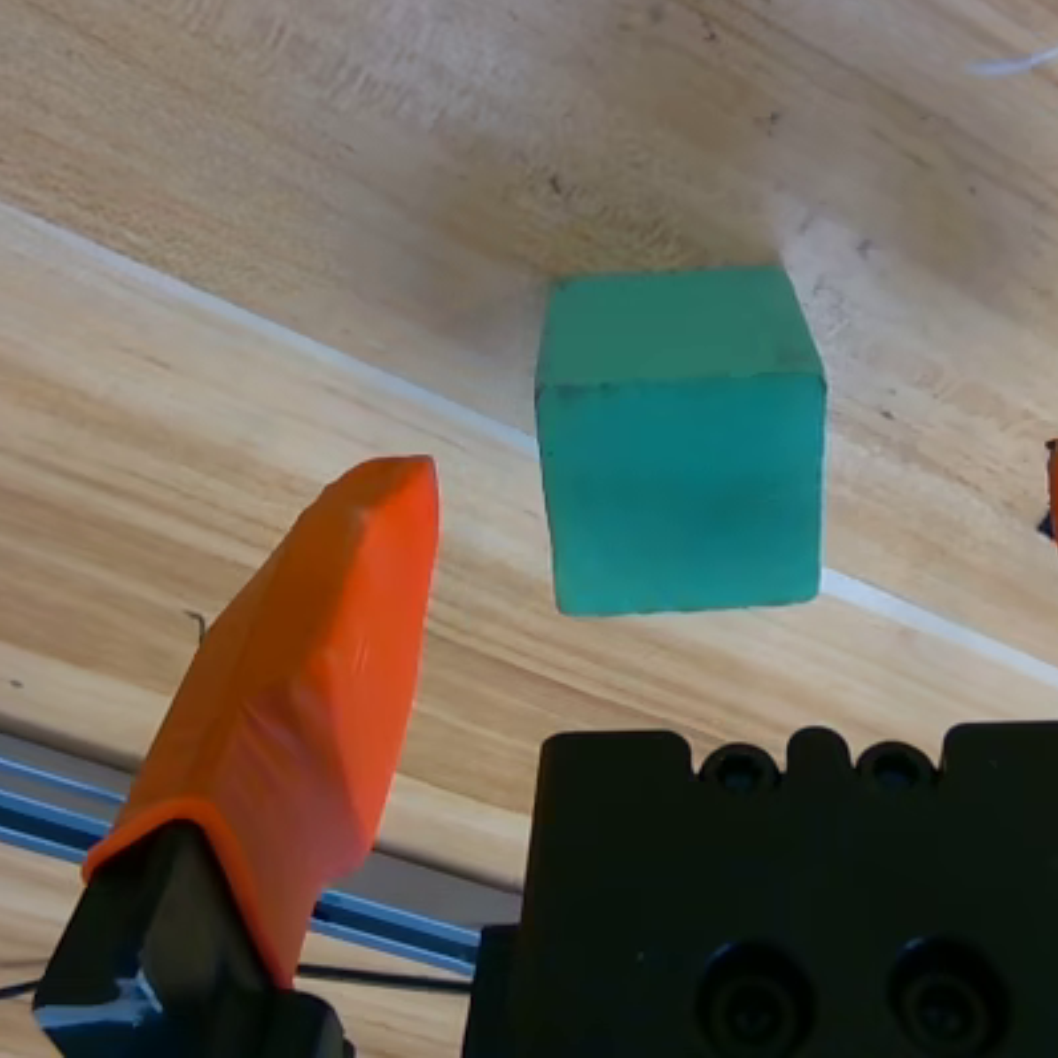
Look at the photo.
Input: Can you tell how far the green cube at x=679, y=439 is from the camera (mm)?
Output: Looking through the camera, the green cube at x=679, y=439 is about 146 millimetres away.
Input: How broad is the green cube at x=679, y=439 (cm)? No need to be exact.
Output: The estimated width of the green cube at x=679, y=439 is 4 centimetres.
